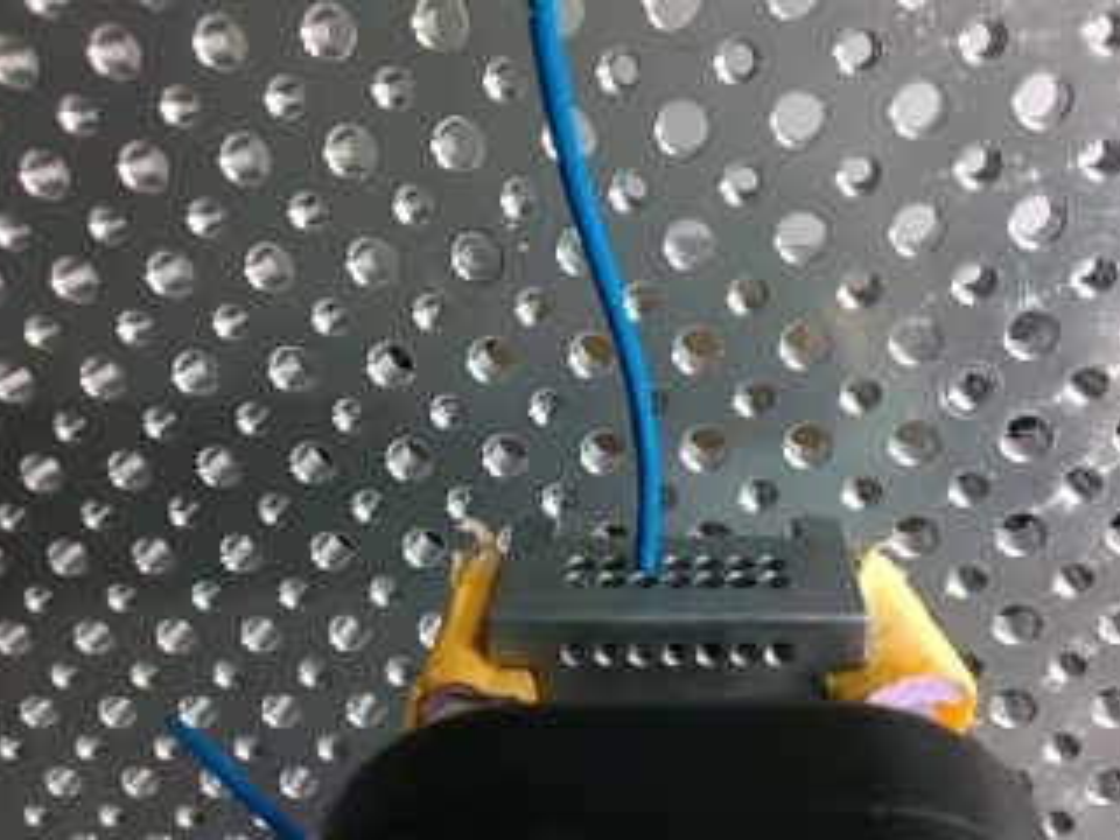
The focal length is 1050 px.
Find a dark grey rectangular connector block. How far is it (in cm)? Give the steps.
Pixel: (722, 628)
Edges: (491, 614), (861, 607)
Apparent size = √((861 − 491)² + (614 − 607)²) = 370 px
Actual size ≈ 4.0 cm
Distance from the camera = focal length × actual size ÷ apparent size = 1050 × 4.0 ÷ 370 = 11.4 cm
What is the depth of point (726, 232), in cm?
19.0
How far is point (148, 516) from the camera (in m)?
0.224
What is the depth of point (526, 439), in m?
0.209
